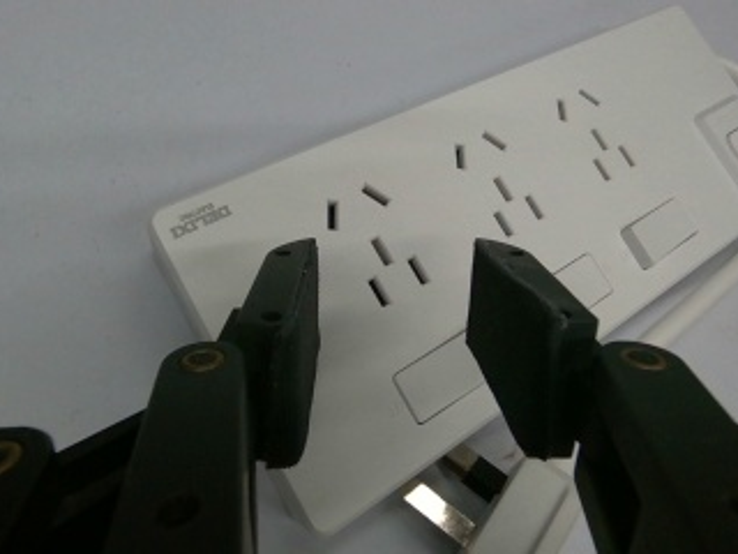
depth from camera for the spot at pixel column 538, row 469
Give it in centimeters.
11.9 cm
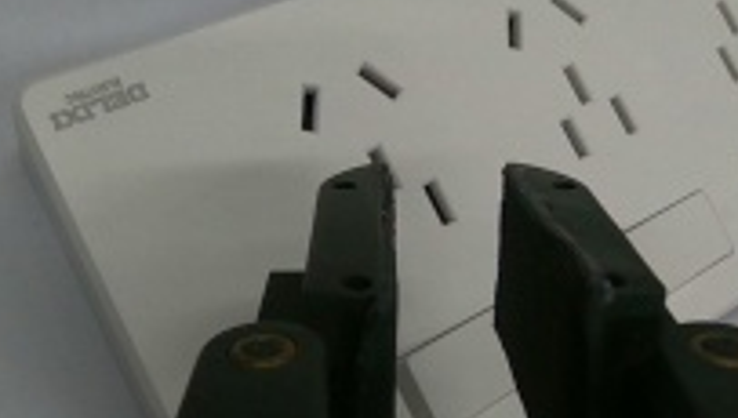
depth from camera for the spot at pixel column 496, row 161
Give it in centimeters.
14.0 cm
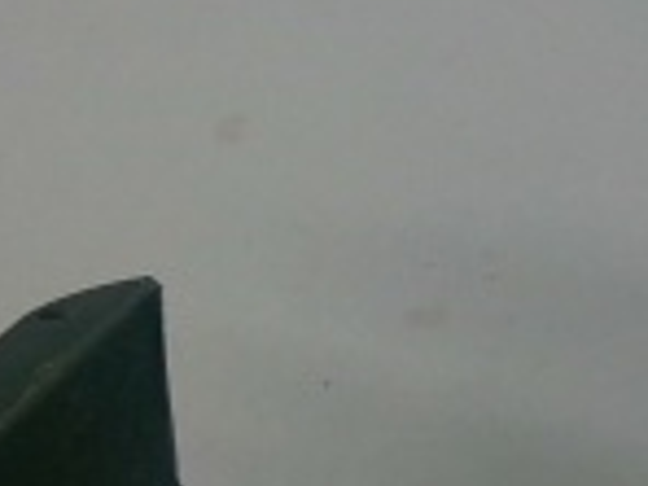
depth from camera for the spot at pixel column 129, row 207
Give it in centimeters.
18.0 cm
